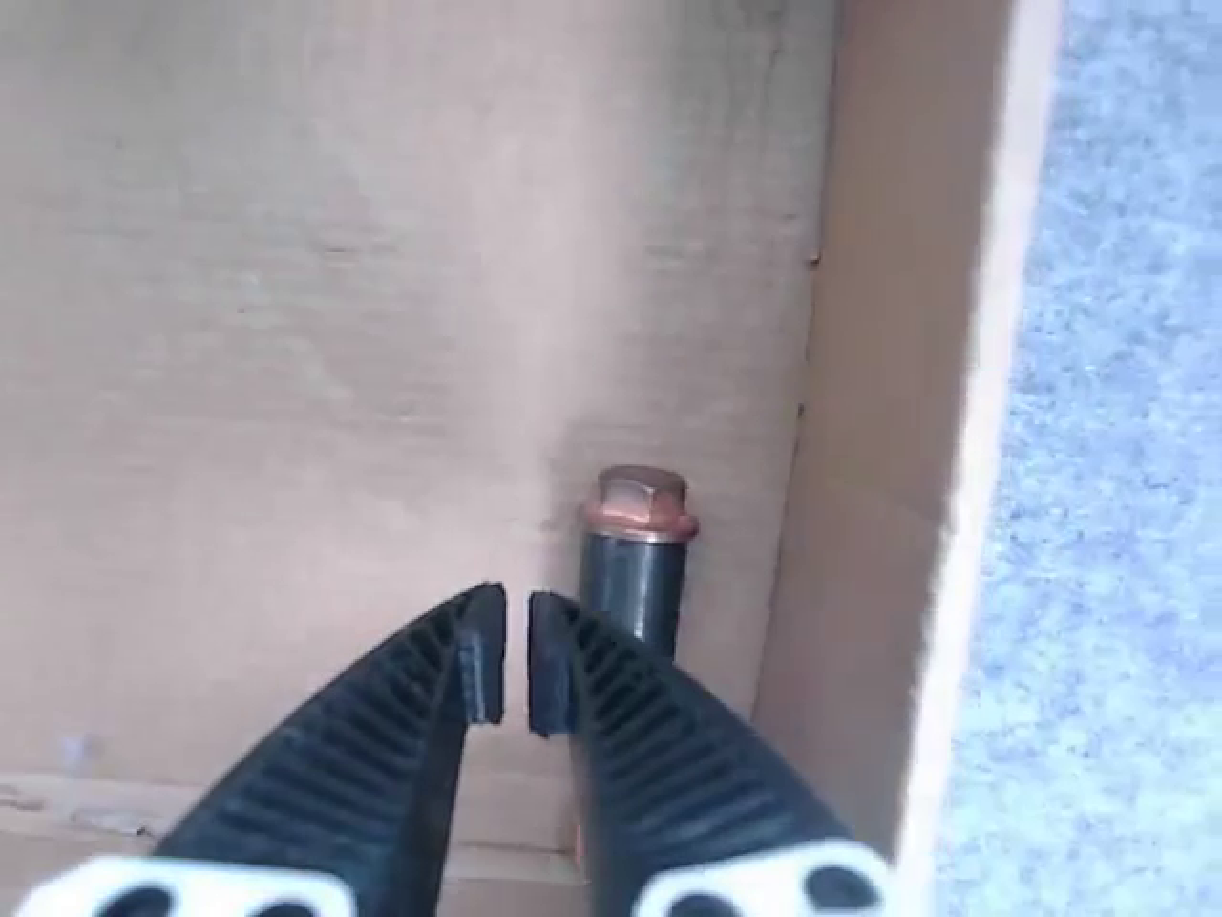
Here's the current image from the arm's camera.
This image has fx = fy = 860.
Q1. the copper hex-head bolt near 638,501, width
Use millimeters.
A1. approx. 18 mm

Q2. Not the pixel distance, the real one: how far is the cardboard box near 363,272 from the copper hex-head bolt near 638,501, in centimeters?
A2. approx. 6.5 cm

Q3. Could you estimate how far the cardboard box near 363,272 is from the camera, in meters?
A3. approx. 0.156 m

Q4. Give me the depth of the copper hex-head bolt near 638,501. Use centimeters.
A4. approx. 15.1 cm

